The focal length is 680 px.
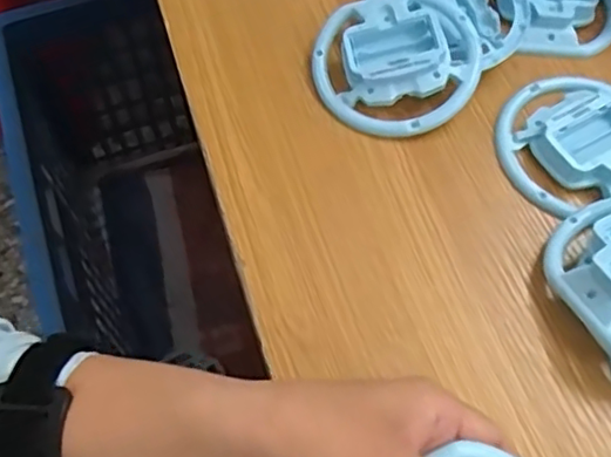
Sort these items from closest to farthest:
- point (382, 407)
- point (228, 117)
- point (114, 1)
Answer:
1. point (382, 407)
2. point (228, 117)
3. point (114, 1)

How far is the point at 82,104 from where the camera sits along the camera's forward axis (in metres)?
1.095

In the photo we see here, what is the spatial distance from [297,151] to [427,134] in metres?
0.081

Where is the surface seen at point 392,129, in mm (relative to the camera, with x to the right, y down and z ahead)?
(54, -62, 422)

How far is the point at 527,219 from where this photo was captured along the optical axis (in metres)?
0.401

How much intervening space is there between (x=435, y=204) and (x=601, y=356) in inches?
4.56

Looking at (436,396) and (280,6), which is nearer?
(436,396)

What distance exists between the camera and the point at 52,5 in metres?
0.849

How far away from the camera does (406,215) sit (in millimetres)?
397

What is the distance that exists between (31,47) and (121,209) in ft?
1.076

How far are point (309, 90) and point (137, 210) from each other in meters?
0.771

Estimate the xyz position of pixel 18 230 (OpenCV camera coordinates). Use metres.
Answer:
(-0.501, 0.002, 1.180)

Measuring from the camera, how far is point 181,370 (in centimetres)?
28.5

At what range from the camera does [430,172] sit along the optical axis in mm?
412

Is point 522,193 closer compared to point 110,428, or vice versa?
point 110,428

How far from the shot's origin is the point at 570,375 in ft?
1.208

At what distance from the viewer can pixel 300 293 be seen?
14.83 inches

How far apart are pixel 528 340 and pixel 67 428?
0.767 ft

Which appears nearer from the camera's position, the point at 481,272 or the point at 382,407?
the point at 382,407

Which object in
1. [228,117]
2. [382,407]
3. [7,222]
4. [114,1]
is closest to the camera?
[382,407]

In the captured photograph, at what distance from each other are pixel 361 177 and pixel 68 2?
2.034 ft

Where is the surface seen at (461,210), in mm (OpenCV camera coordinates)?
(91, -12, 403)

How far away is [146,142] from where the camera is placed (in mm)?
1196
